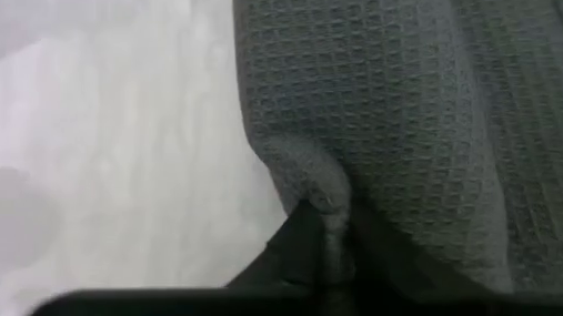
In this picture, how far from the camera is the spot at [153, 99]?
Approximately 11.4 cm
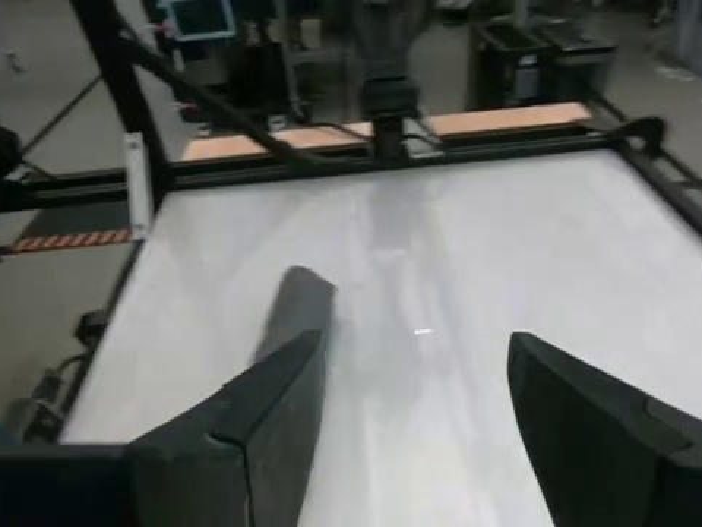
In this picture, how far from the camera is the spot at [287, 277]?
Approximately 50.8 cm
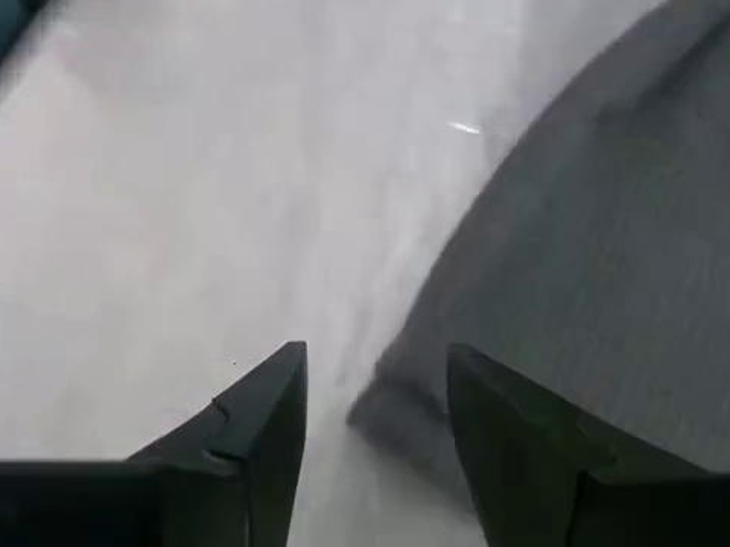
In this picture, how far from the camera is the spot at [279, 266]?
Approximately 16.0 cm
